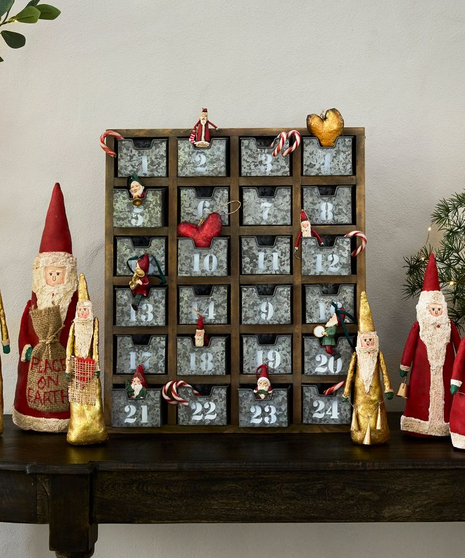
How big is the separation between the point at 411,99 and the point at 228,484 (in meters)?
1.11

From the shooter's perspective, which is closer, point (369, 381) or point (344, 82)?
point (369, 381)

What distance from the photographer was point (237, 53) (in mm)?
1589

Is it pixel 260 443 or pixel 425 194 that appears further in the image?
pixel 425 194

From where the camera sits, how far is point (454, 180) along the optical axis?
5.17 feet

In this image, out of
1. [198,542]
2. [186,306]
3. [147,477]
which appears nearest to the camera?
[147,477]

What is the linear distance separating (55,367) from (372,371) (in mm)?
683

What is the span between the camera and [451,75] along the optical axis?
5.18 ft

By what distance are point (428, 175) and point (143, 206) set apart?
0.78 meters

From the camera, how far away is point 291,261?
1.32m

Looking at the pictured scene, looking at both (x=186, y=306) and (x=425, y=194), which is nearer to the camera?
(x=186, y=306)

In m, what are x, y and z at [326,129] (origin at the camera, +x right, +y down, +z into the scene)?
(0.21, -0.33, 1.30)

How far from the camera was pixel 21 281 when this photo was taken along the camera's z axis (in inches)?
62.5

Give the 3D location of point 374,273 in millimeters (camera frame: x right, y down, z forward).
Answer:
(380, -14, 1569)

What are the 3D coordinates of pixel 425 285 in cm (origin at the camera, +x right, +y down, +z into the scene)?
(41, 1, 125)

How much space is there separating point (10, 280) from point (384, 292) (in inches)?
39.6

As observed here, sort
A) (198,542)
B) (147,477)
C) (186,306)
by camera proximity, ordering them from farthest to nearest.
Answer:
(198,542), (186,306), (147,477)

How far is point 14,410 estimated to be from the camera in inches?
52.2

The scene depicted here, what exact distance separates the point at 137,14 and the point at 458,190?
991mm

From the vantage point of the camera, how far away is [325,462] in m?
1.06

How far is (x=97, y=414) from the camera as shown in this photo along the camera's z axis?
1.19 meters

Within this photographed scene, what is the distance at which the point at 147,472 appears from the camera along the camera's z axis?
41.6 inches

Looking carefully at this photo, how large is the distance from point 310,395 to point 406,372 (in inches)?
8.4
